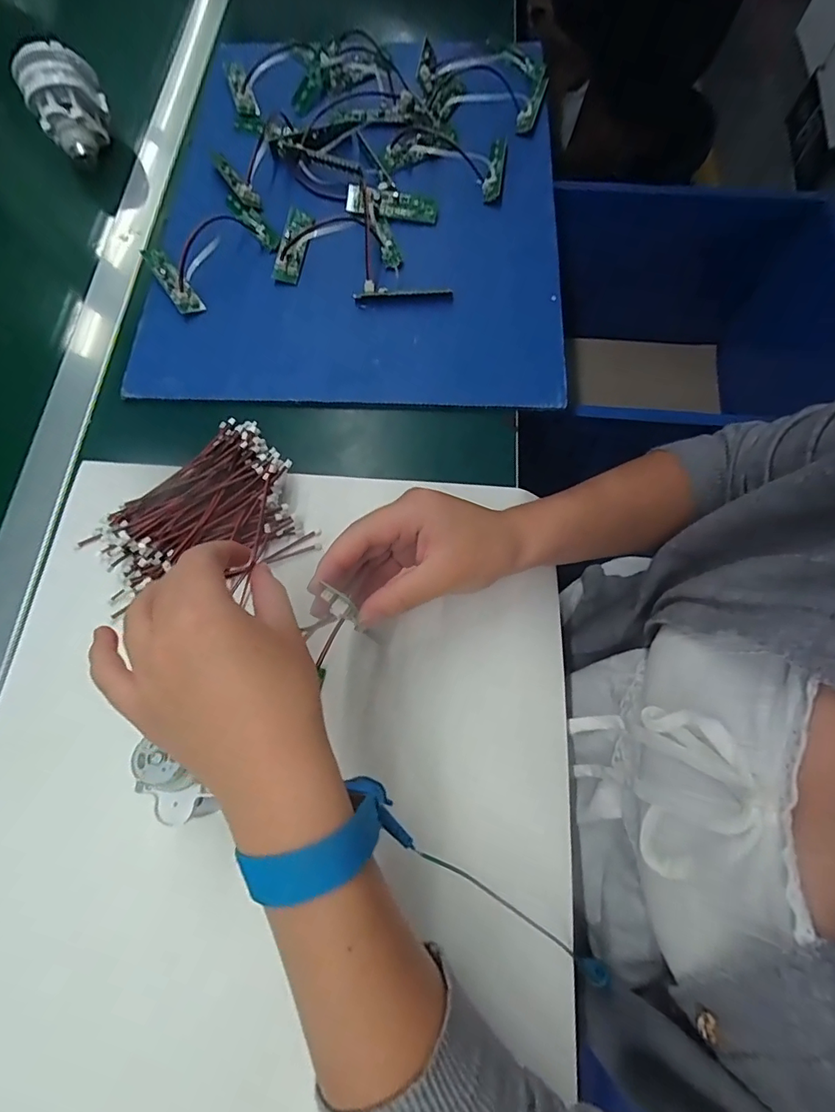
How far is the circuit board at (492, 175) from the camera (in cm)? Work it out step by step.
Opposite edges: (499, 139), (489, 205)
Physical span ≈ 6.3 cm
Span in the image = sqrt((499 - 489)^2 + (205 - 139)^2) = 67 px
Focal length ≈ 480 px
Distance = focal length * physical span / span in the image = 480 * 6.3 / 67 = 45.1 cm
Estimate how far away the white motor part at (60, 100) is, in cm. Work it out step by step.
Opposite edges: (22, 44), (99, 154)
Physical span ≈ 12.8 cm
Span in the image = sqrt((99 - 22)^2 + (154 - 44)^2) = 134 px
Distance = focal length * physical span / span in the image = 480 * 12.8 / 134 = 45.9 cm
